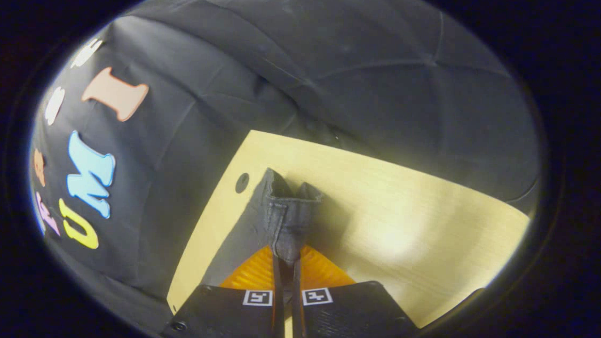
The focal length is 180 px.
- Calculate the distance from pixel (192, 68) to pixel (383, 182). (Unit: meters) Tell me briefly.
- It comes to 0.637 meters.
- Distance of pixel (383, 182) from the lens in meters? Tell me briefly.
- I'd estimate 0.189 meters.
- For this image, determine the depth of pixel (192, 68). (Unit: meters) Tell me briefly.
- It's roughly 0.390 meters from the lens.
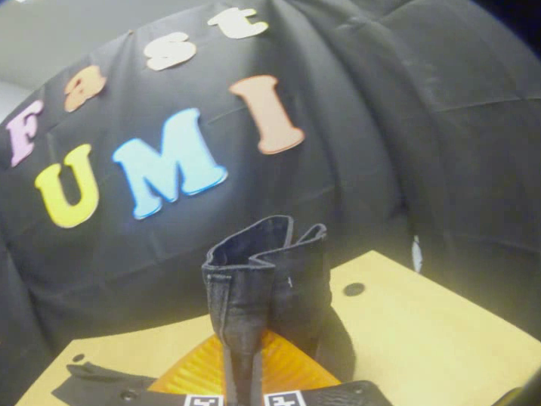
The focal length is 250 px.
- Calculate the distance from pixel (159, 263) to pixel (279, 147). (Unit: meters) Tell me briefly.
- It comes to 0.569 meters.
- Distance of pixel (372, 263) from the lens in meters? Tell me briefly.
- I'd estimate 0.610 meters.
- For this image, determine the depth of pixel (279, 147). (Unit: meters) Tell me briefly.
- It's roughly 0.732 meters from the lens.
